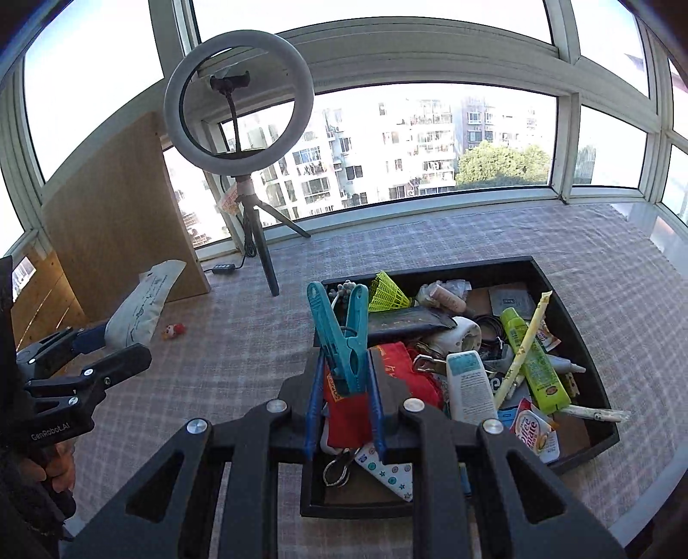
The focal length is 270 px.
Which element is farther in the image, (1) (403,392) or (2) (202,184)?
(2) (202,184)

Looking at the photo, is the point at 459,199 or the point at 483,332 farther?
the point at 459,199

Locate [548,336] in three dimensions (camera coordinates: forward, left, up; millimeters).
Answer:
(281, -281, -68)

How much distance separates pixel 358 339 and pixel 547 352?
1.008 ft

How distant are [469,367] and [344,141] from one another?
1.592ft

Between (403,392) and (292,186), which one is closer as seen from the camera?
(403,392)

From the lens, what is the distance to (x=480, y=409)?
7.78 inches

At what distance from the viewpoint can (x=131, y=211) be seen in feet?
1.313

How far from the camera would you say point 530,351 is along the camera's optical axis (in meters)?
0.252

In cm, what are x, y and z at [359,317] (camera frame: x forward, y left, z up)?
(13.1, -0.8, -1.5)

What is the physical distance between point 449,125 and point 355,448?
2.011 feet

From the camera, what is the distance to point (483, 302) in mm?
357

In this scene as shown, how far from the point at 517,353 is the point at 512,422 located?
79 millimetres

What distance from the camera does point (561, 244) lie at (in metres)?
0.420

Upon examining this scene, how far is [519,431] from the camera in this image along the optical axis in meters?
0.182

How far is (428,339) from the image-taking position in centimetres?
29.0

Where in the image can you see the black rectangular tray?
[572, 340]

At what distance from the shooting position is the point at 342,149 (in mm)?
511

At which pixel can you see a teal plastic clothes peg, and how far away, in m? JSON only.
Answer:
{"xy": [342, 340], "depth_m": 0.118}
